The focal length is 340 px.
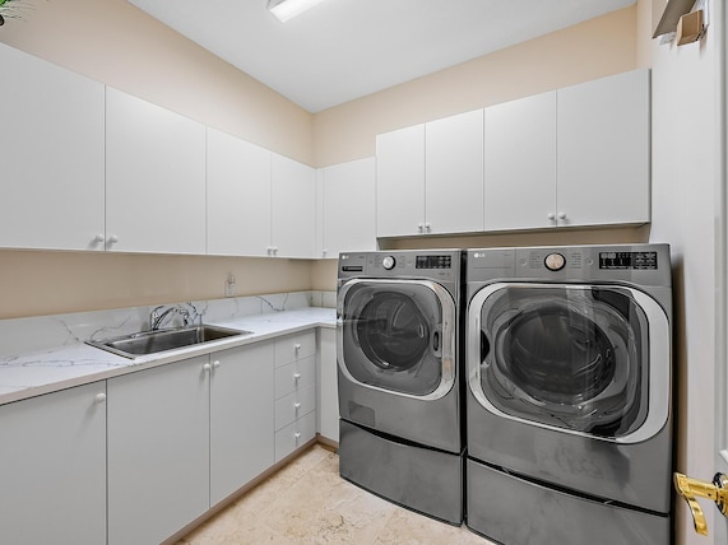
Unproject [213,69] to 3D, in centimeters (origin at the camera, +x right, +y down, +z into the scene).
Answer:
(-106, -143, 239)

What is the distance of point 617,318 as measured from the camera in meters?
1.42

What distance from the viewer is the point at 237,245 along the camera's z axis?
224cm

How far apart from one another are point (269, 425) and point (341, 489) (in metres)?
0.56

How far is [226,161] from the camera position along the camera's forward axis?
2.15m

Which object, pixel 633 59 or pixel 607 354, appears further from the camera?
pixel 633 59

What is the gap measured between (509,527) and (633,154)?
189 centimetres

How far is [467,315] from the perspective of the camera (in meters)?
1.73

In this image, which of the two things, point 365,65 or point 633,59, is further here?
point 365,65

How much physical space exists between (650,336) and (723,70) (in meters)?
1.10

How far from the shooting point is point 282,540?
1.65 meters

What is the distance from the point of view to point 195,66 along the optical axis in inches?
89.6

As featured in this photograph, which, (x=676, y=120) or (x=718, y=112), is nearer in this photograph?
(x=718, y=112)

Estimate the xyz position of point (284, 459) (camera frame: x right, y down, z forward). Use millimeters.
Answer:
(-517, 1208, 2212)

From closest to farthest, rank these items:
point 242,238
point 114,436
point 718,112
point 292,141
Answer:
1. point 718,112
2. point 114,436
3. point 242,238
4. point 292,141

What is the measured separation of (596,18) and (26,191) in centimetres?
310

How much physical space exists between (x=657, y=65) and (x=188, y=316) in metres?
2.85

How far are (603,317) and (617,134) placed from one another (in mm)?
999

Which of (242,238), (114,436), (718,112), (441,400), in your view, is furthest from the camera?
(242,238)

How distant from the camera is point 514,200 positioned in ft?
6.79

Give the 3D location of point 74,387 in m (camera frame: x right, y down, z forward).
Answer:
(-1.06, 0.42, 1.22)

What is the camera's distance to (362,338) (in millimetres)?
2060

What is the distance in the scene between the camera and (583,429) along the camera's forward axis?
1.47 m
